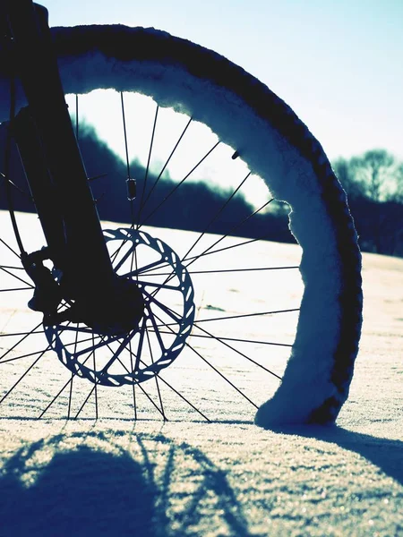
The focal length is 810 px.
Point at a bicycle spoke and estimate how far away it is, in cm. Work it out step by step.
Location: (234, 339)
Edge pixels: (159, 331), (292, 345)
Span in pixels = √((292 − 159)² + (345 − 331)²) = 134 px
Physical span ≈ 15.8 cm
Distance from the camera = focal length × physical span ÷ span in pixels = 810 × 15.8 ÷ 134 = 95.5 cm
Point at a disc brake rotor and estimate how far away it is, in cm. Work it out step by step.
Location: (152, 325)
Edge pixels: (95, 382), (172, 250)
Span in pixels = √((172 − 95)² + (382 − 250)²) = 153 px
Physical span ≈ 17.8 cm
Distance from the camera = focal length × physical span ÷ span in pixels = 810 × 17.8 ÷ 153 = 94.2 cm
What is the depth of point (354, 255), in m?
0.878
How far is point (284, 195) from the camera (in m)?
0.883
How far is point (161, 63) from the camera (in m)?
0.858
